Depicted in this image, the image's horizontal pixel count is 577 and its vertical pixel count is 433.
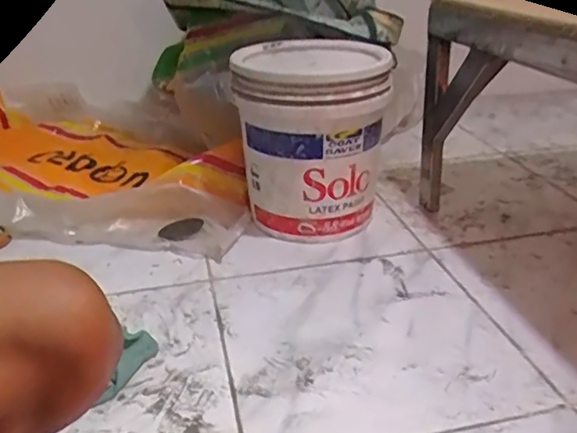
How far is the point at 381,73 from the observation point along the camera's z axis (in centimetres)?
85.2

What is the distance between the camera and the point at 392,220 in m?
1.055

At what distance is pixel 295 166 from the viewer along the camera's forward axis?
899mm

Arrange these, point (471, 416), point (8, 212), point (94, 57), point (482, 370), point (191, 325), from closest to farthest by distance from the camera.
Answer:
point (471, 416) → point (482, 370) → point (191, 325) → point (8, 212) → point (94, 57)

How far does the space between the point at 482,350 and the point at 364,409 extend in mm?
196

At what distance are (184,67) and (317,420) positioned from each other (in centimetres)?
74.3

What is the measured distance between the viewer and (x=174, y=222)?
1.035 m

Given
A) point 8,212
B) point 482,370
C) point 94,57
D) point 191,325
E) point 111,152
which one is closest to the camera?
point 482,370

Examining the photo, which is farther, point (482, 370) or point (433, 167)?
point (433, 167)

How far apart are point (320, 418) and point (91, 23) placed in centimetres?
127.4

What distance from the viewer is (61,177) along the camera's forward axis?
121.0 centimetres

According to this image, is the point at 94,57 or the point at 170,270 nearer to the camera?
the point at 170,270

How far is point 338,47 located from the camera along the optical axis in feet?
3.258

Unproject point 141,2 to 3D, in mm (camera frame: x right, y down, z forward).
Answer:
(-376, -546, 1435)

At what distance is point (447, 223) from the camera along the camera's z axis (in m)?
1.072

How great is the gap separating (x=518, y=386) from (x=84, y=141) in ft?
3.576

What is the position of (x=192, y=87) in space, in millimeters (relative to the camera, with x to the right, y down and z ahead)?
(-191, -257, 1118)

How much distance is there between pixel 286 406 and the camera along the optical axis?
680mm

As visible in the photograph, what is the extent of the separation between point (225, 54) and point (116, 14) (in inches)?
22.96

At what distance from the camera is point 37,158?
4.194 ft

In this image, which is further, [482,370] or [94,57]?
[94,57]

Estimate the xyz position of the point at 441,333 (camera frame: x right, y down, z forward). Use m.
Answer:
(0.213, 0.163, 0.784)

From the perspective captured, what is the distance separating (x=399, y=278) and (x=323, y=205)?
0.175m
